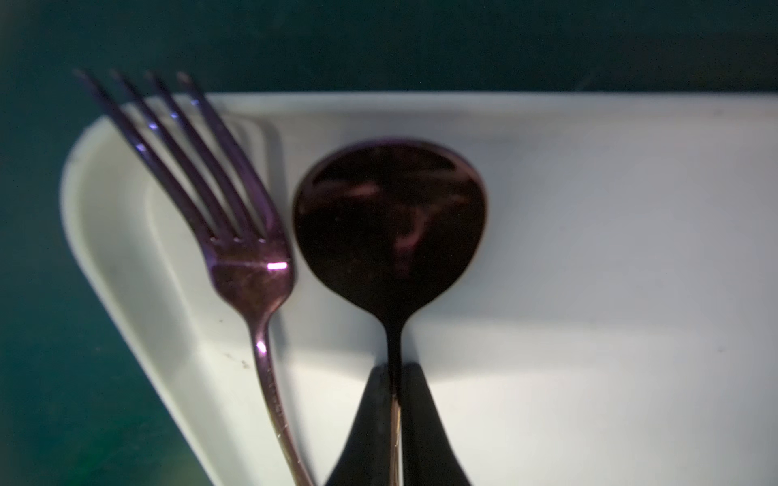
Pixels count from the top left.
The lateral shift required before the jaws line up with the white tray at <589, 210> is 4.5 cm right.
